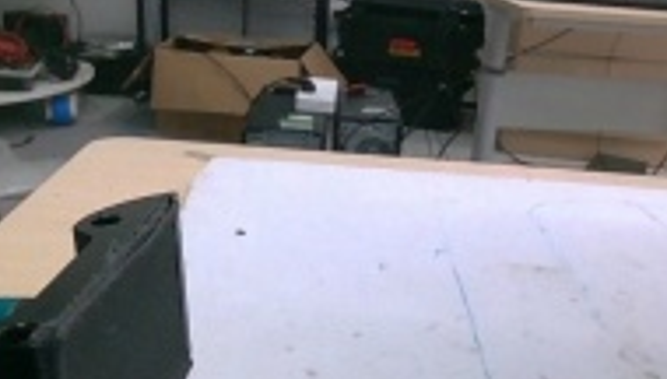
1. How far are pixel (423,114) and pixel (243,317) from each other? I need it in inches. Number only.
103
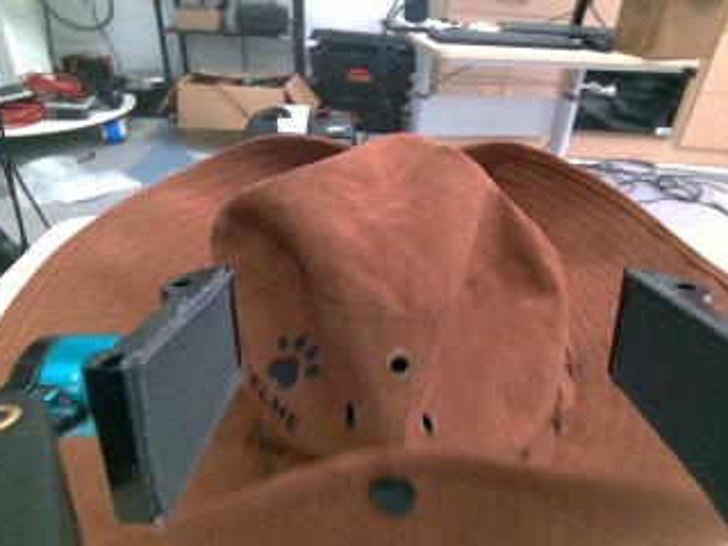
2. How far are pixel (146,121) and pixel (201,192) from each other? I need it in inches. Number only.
113
